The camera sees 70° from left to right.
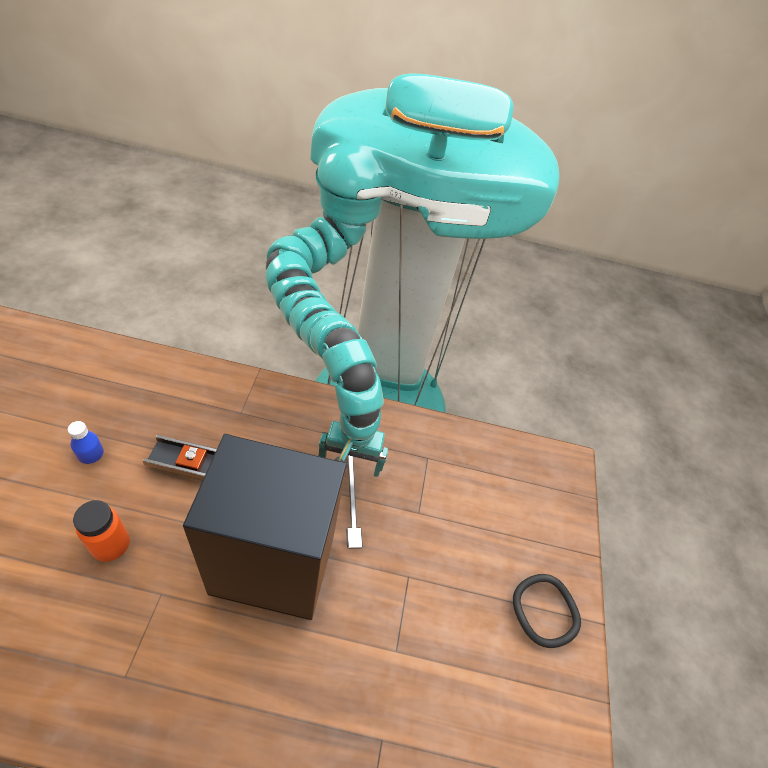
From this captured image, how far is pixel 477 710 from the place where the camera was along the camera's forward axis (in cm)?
97.2

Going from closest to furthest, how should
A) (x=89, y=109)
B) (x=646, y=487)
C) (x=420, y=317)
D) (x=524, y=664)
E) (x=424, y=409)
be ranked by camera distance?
(x=524, y=664) → (x=424, y=409) → (x=420, y=317) → (x=646, y=487) → (x=89, y=109)

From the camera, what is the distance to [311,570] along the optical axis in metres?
0.81

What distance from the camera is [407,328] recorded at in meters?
1.89

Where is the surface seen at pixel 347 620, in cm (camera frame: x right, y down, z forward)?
(-6.8, 44.3, 103.2)

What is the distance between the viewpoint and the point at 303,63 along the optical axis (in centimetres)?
267.7

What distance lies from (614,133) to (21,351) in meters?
2.64

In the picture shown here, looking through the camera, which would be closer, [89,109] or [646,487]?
[646,487]

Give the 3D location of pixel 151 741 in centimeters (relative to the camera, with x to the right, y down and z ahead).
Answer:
(-37.1, 57.0, 87.9)

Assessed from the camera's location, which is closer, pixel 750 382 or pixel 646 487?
pixel 646 487

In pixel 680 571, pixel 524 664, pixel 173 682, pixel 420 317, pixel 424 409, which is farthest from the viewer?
pixel 680 571

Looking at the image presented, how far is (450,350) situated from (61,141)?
2534mm

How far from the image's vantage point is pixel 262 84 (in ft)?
9.16

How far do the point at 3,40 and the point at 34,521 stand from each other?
119.39 inches

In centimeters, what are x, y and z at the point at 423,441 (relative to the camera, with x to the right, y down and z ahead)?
(9.3, 13.5, 129.9)

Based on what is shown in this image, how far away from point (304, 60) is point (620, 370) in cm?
214.0

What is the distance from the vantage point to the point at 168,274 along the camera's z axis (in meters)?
2.62

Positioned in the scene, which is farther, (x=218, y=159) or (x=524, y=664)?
(x=218, y=159)

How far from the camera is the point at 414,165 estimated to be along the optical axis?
3.988 ft

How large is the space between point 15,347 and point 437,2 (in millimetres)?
2194

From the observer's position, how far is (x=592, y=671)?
104.0cm

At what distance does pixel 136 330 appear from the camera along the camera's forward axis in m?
2.39

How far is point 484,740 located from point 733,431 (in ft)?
7.12
